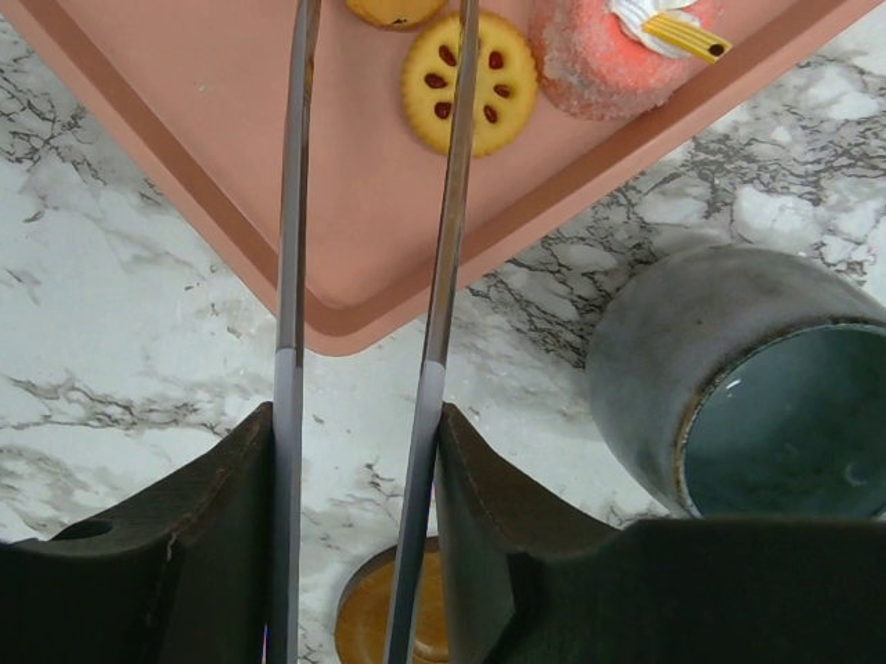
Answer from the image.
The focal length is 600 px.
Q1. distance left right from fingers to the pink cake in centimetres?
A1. right: 7.4cm

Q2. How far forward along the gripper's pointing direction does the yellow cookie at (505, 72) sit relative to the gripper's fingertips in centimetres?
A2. about 10.9cm

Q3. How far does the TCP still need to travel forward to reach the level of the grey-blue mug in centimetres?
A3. about 5.5cm

